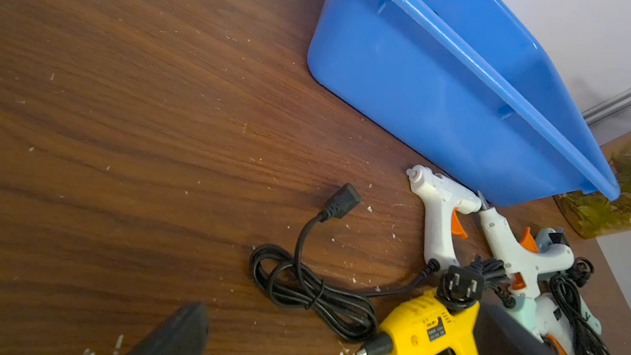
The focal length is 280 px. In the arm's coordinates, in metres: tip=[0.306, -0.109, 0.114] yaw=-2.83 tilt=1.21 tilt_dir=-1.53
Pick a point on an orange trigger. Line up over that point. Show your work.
Orange trigger: pixel (529, 244)
Where the gripper would land: (235, 337)
Error right in the image ~ 0.334 m
Error up in the image ~ 0.104 m
Image right, in the arm's axes = (cos(yaw), sin(yaw)) = (cos(-2.83), sin(-2.83)) = (-0.952, -0.307)
Image up, in the arm's axes = (-sin(yaw), cos(yaw)) = (0.307, -0.952)
Move = error right * image right + error up * image up = 0.334 * (-0.952, -0.307) + 0.104 * (0.307, -0.952) = (-0.286, -0.202) m
Goal = tip + move = (0.306, -0.109) + (-0.286, -0.202) = (0.020, -0.311) m
Length of the move = sqrt((-0.286)**2 + (-0.202)**2) = 0.350 m
Already lined up (within 0.02 m)? 0.350 >= 0.02, so no
